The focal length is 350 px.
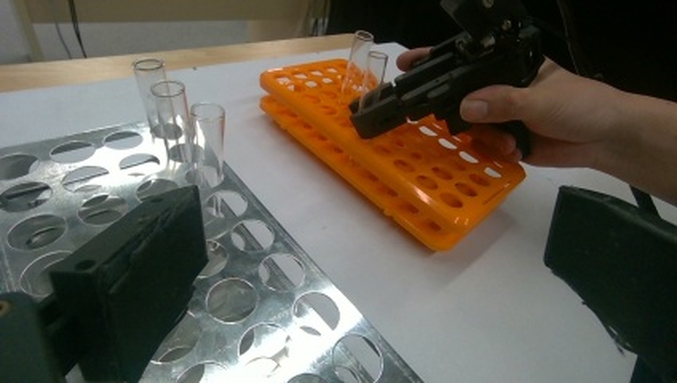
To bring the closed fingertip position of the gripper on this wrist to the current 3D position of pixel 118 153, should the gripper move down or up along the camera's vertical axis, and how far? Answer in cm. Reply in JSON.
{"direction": "up", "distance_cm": 2.2}

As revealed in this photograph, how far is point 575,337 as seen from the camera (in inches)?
9.46

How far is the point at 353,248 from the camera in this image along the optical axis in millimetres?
261

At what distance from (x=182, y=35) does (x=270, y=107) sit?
6.694ft

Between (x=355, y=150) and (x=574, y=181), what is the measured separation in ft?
0.957

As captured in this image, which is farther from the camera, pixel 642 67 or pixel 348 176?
pixel 642 67

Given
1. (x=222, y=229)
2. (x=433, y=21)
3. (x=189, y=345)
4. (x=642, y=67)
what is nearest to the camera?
(x=189, y=345)

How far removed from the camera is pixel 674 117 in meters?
0.230

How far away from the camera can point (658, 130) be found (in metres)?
0.232

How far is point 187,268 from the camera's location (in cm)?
8.2

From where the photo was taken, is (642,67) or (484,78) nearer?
(484,78)

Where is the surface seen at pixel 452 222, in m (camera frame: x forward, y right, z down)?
(0.236, 0.078, 0.021)

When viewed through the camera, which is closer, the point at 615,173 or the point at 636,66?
the point at 615,173

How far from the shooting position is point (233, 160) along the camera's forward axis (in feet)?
1.013

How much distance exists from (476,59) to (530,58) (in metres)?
0.034

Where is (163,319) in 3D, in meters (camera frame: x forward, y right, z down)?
(0.073, -0.037, 0.027)

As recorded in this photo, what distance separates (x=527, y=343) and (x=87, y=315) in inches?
10.01

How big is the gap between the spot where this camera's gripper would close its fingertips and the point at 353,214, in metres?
0.178

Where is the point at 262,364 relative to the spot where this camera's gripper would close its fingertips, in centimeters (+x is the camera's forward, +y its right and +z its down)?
(0.6, -3.6, 5.7)

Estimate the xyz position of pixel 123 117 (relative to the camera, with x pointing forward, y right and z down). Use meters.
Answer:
(0.323, -0.201, -0.070)

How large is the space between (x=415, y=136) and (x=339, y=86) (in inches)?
3.85

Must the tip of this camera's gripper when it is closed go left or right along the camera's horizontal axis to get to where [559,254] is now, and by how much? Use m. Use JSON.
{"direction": "right", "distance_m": 0.047}

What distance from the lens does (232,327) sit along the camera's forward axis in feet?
0.409

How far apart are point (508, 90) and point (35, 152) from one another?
272 mm

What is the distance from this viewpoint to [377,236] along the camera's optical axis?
0.275m

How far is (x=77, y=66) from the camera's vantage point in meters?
0.410

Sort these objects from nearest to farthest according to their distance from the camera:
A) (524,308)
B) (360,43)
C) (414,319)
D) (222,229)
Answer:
(222,229) → (414,319) → (524,308) → (360,43)
